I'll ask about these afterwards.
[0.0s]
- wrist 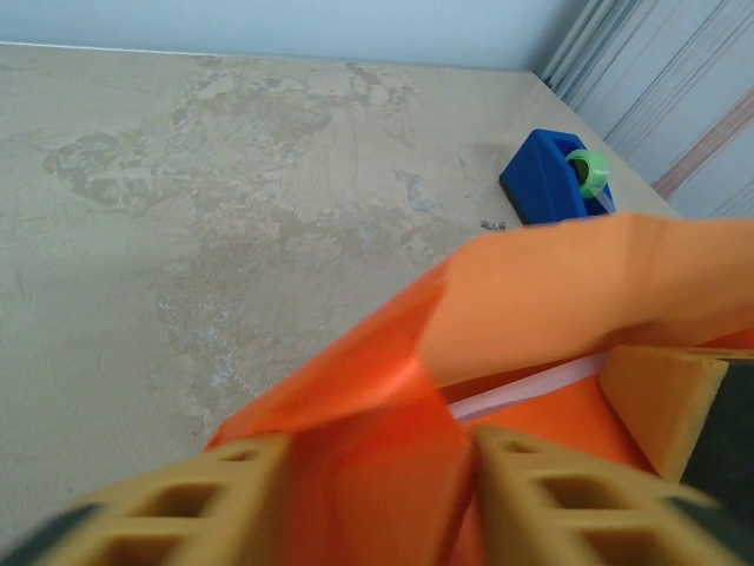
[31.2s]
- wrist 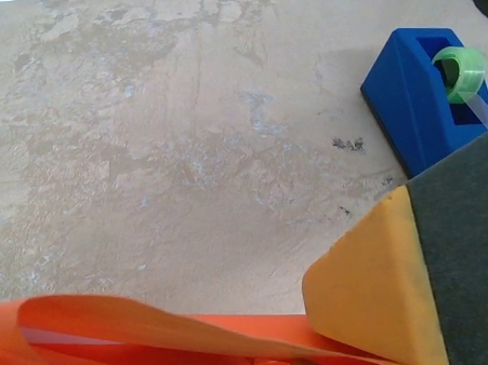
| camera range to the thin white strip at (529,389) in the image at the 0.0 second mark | 0.14 m |
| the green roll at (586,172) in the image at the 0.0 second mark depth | 0.41 m |
